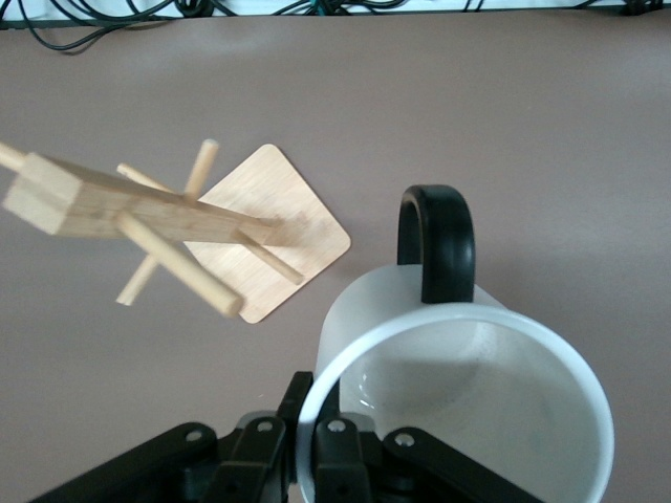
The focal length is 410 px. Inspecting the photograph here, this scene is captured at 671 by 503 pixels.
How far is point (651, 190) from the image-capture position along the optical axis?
1.526 ft

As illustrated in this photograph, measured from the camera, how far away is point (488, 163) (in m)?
0.477

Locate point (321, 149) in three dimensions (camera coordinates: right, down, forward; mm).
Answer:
(-21, -129, 491)

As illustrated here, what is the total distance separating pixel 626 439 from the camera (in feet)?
1.542

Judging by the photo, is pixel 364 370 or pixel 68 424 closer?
pixel 364 370

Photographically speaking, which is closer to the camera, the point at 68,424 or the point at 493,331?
the point at 493,331

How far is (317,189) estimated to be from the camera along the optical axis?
49.1 cm

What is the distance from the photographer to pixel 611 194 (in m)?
0.468

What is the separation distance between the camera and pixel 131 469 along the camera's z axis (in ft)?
0.320

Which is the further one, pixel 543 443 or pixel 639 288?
pixel 639 288

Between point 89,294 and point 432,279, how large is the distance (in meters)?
0.522

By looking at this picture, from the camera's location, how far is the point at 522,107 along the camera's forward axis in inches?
18.67

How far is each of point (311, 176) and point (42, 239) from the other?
1.167ft

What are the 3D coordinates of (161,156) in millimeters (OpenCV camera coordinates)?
(-221, -124, 504)

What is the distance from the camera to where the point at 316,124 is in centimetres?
49.1

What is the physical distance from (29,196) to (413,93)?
1.378 feet

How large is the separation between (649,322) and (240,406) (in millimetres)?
495

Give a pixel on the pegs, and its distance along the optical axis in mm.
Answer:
(176,266), 176 mm

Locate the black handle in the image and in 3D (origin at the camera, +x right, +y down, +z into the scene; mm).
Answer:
[435,239], at (29, -5, 121)
